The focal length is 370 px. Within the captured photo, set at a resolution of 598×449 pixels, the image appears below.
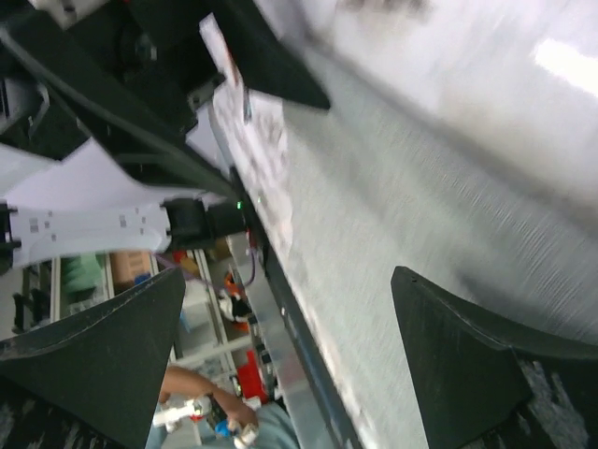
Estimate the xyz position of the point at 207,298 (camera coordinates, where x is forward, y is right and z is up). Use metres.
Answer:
(2.354, -0.602, -0.464)

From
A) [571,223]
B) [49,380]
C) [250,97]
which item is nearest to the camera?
[49,380]

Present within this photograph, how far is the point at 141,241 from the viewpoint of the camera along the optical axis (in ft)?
1.77

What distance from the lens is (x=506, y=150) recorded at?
0.11 metres

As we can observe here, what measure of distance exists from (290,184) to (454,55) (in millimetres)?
236

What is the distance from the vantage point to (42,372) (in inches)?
2.70

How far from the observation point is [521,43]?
100mm

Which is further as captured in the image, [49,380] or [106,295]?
[106,295]

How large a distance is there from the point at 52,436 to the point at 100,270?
2751 millimetres

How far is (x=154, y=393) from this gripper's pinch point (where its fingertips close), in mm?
62

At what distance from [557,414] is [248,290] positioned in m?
1.02

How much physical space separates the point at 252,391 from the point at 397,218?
1142 millimetres

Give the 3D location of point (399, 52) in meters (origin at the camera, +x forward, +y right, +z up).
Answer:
(0.149, 0.040, 0.071)

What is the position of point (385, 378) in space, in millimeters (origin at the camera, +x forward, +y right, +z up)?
(258, 59, -107)

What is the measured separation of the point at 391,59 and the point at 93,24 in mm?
156

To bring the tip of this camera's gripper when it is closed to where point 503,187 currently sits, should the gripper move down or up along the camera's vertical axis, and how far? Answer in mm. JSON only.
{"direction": "up", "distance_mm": 32}

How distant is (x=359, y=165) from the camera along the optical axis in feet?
0.68

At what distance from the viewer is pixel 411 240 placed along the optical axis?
18.0 cm

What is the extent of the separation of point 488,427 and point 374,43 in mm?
152

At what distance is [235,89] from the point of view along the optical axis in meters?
0.47

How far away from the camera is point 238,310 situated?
7.575 feet

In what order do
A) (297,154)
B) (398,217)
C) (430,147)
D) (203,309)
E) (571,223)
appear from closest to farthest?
(571,223), (430,147), (398,217), (297,154), (203,309)

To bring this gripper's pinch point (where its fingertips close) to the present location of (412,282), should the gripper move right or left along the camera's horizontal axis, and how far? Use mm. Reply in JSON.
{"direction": "right", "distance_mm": 44}

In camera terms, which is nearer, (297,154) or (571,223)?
(571,223)

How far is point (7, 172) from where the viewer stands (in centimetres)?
30.7

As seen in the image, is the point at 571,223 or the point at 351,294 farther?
the point at 351,294

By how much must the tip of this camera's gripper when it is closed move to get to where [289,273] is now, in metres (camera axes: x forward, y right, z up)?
(0.327, -0.010, -0.041)
